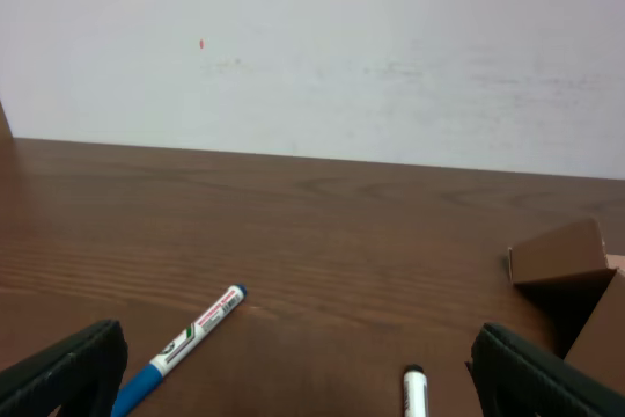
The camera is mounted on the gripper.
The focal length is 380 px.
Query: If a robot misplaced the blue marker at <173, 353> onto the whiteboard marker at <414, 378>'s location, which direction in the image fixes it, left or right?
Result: left
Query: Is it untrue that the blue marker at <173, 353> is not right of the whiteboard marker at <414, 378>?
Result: no
